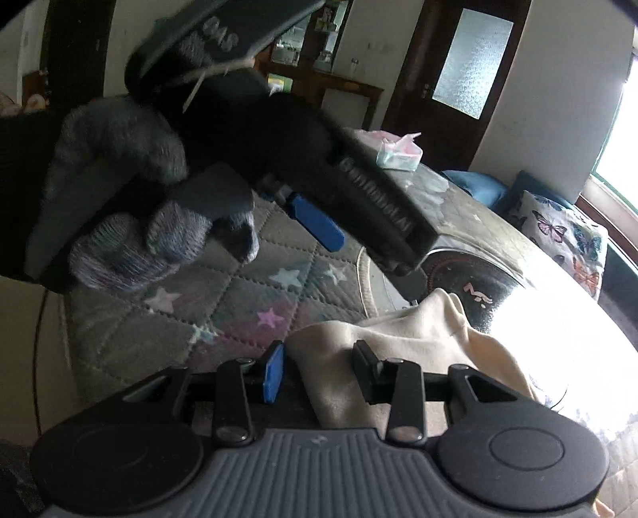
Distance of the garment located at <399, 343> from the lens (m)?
Roughly 0.159 m
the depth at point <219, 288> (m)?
Roughly 0.203 m
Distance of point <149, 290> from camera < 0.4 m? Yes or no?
Yes
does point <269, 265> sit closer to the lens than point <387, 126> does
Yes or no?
Yes
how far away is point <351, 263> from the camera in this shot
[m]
Roughly 0.265 m
